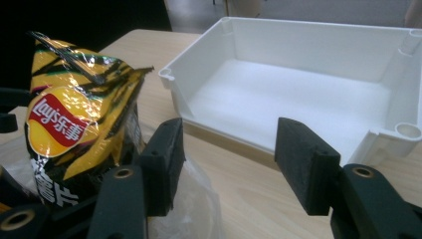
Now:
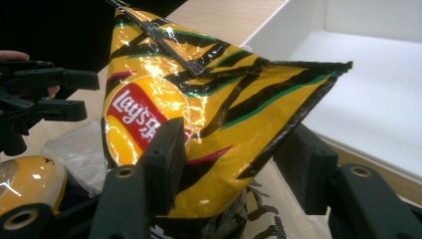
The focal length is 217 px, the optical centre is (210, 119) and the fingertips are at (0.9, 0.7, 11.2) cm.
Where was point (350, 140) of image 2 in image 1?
[237, 134]
